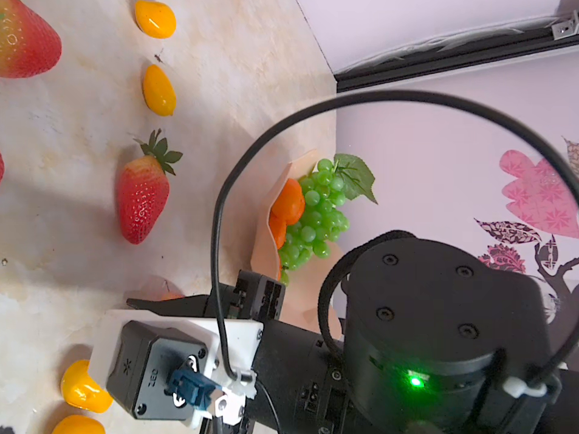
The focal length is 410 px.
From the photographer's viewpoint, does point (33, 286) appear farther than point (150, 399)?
Yes

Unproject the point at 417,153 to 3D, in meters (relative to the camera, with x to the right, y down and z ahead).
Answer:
(0.247, -0.122, 0.912)

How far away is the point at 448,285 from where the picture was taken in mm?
182

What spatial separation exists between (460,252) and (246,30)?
0.40 metres

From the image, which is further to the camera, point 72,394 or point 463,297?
point 72,394

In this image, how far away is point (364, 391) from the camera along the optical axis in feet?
0.60

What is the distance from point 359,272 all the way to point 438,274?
0.03 metres

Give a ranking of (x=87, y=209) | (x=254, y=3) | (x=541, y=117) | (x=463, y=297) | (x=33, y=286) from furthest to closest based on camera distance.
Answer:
(x=541, y=117), (x=254, y=3), (x=87, y=209), (x=33, y=286), (x=463, y=297)

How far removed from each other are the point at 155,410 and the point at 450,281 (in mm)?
131

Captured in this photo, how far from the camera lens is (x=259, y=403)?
0.742ft

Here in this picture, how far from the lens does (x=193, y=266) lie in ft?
1.20

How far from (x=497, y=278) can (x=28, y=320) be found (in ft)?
0.76

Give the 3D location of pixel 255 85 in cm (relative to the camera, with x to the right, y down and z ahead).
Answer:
(-4.7, -15.4, 51.5)

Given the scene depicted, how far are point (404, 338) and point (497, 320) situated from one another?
0.117 feet

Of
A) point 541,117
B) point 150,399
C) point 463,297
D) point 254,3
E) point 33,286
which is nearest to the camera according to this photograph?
point 150,399

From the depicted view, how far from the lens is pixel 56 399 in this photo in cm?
21.9

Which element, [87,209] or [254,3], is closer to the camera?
[87,209]

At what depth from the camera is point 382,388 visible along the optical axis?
6.88 inches

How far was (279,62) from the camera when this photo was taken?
59.9 cm

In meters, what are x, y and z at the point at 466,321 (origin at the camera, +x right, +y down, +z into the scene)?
(0.064, 0.037, 0.170)

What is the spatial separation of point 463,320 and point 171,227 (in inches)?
9.29

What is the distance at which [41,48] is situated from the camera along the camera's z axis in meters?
0.19

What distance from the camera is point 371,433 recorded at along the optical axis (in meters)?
0.21
